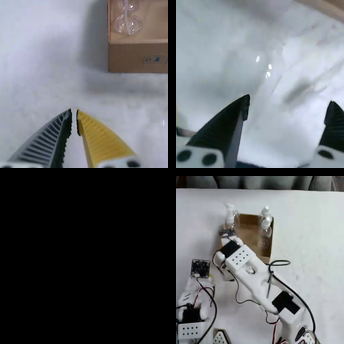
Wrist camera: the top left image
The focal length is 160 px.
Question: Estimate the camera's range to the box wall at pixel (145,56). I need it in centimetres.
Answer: 16.4 centimetres

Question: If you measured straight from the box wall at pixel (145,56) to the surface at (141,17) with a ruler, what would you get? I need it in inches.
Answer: 3.8 inches

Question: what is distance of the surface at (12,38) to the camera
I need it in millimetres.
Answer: 253 millimetres

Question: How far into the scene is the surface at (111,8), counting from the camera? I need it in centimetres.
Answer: 24.0 centimetres

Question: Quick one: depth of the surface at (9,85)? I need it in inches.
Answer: 8.3 inches

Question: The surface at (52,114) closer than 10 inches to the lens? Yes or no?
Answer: yes

